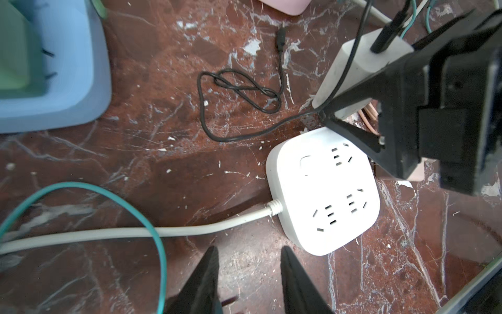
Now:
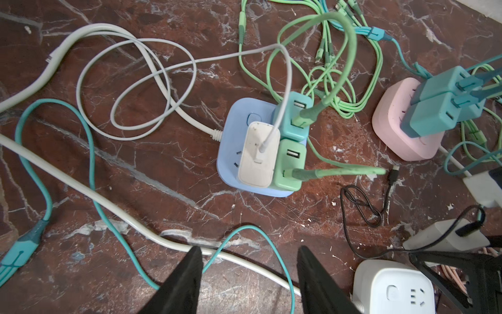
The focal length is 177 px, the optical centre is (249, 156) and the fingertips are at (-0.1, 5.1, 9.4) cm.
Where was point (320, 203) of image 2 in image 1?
[182, 109]
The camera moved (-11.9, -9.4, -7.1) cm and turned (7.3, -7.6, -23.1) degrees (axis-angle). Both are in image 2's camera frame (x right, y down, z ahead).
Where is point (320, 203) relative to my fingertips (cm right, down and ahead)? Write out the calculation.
In image 1: (182, 109)
Lens distortion: small
With the camera's turn undone = (182, 109) rotated by (-7.3, 7.6, 23.1) degrees = (226, 117)
Shift in x = 226 − 320 = -94 px
Pixels from centre = 226 − 249 = -23 px
Depth = (focal length × move right − pixels from centre × move ahead) ÷ shift = (177 × (-11.9) − (-23) × (-7.1)) ÷ (-94) = (-2106.3 − 163.3) ÷ (-94) = -2269.6 ÷ (-94) = 24.1 cm
Right of the camera ≈ 9.7 cm
Down from the camera ≈ 6.0 cm
From the fingertips = (right, down, depth) − fingertips = (9.7, 6.0, 24.1) − (-0.1, 5.1, 9.4) = (9.8, 0.9, 14.7) cm
Between the fingers? no
